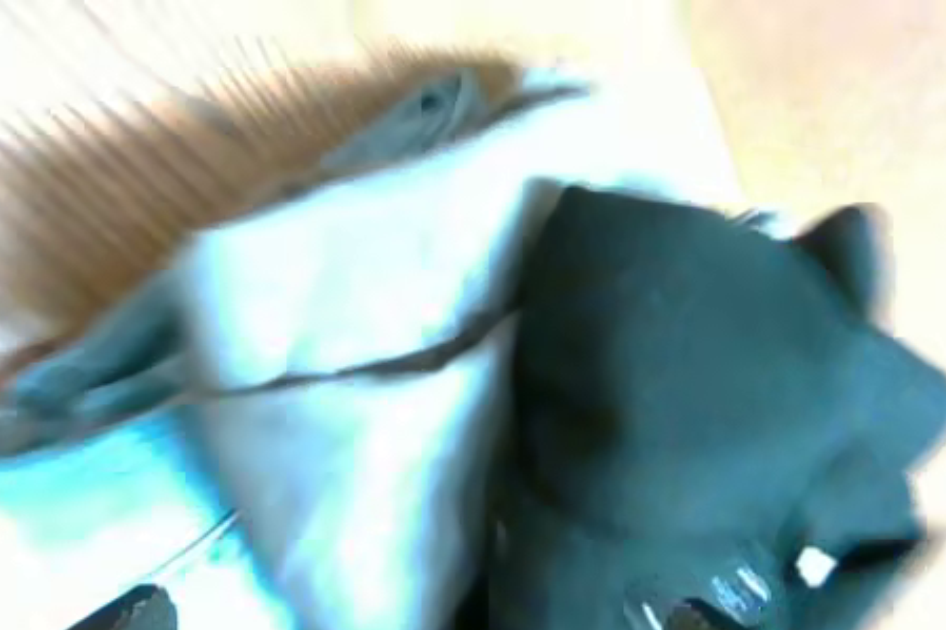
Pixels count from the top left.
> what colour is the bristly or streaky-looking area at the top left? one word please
brown
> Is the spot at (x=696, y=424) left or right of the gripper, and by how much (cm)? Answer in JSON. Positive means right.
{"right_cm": 6.2}
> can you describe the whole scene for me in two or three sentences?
it's a blurry, overexposed close-up with a big dark shape on the right and a pale, shiny surface with a dark crease or line across it in the middle. a brown, streaky area sits at the top left, with bright blue-white patches at the lower left. the background at the top right is a pale, warm colour, and most of the objects are hard to identify.
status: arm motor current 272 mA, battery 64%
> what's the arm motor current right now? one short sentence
the arm motor current is 272 mA.
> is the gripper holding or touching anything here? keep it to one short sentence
it's too blurry to tell whether the gripper is holding or touching anything.
